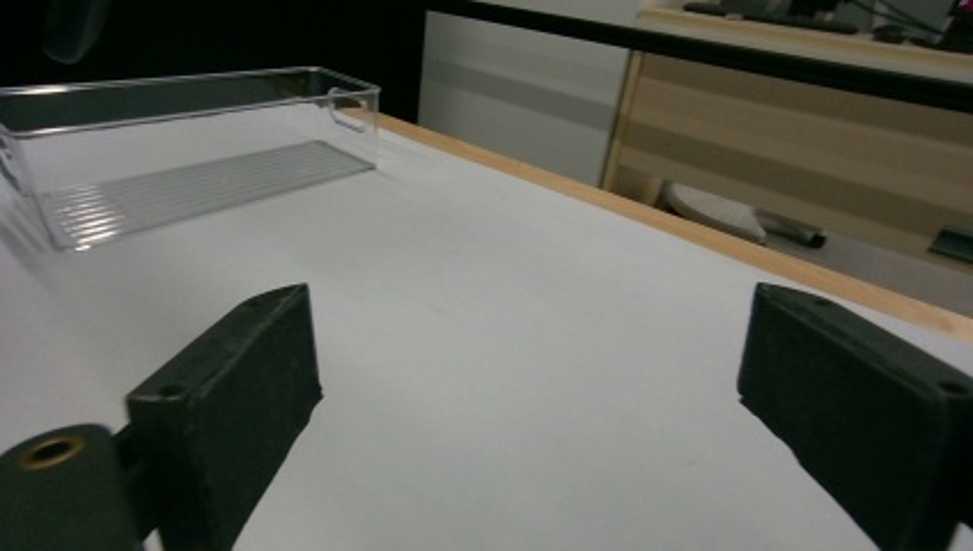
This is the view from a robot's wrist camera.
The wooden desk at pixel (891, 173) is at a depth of 1.14 m.
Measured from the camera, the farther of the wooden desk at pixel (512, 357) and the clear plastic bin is the clear plastic bin.
